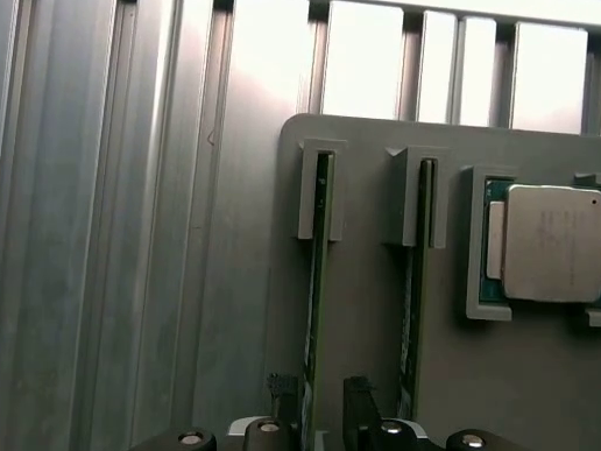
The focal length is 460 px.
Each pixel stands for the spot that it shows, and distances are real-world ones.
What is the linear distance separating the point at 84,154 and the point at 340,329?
0.126m

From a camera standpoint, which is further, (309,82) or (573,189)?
(309,82)

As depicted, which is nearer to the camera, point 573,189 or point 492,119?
point 573,189

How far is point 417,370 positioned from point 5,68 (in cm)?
20.4

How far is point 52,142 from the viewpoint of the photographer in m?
0.186

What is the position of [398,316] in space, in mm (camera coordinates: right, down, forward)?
(39, 36, 181)

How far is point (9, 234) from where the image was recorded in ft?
0.606

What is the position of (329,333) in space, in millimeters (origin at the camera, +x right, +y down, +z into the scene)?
(11, 42, 180)

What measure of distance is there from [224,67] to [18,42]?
86 millimetres

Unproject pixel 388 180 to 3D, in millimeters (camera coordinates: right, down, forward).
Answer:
(35, -18, 183)

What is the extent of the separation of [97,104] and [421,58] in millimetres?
136

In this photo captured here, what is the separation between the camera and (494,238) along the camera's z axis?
0.170m

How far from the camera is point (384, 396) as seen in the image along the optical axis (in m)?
0.180

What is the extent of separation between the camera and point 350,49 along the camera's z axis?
0.625 ft

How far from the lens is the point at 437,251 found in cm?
18.0

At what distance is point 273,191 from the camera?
18.7 cm

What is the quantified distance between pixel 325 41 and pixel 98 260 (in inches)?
5.16

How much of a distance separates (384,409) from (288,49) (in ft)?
0.493

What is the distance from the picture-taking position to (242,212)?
18.7cm

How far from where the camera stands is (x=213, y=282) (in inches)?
7.31
